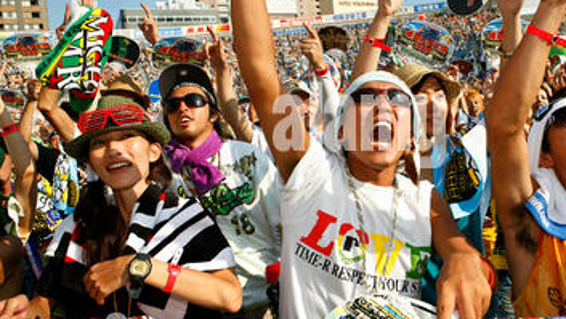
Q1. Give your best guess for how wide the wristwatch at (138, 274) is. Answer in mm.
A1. 37 mm

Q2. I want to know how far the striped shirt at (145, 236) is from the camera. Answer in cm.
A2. 117 cm

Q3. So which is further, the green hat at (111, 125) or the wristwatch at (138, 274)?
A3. The green hat

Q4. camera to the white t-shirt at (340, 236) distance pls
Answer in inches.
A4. 45 in

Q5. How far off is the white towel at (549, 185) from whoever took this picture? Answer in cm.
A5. 120 cm

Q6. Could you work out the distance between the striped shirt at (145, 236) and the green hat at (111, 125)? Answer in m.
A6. 0.29 m

